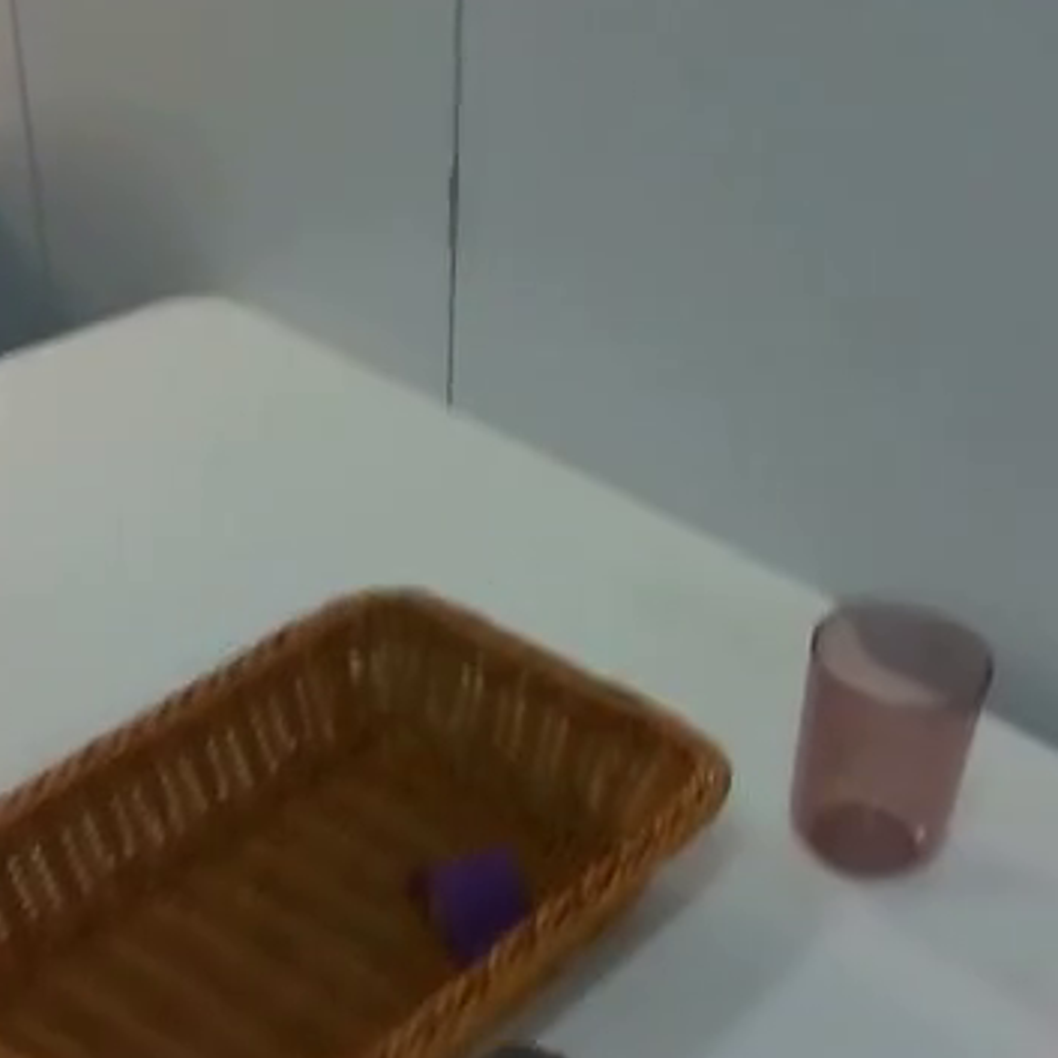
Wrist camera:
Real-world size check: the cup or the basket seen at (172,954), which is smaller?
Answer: the cup
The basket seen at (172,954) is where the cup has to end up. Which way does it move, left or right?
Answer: left
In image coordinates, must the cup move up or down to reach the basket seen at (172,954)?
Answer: down
